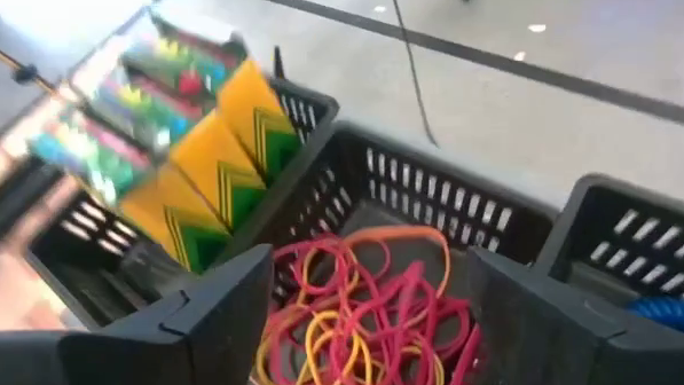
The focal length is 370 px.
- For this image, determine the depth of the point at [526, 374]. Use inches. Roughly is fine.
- 3 inches
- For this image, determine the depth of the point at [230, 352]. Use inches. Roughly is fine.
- 3 inches
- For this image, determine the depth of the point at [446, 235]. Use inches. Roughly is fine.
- 8 inches
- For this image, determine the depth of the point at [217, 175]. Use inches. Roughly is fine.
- 6 inches
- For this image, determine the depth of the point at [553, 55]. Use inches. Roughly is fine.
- 56 inches
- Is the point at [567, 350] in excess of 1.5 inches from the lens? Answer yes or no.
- yes
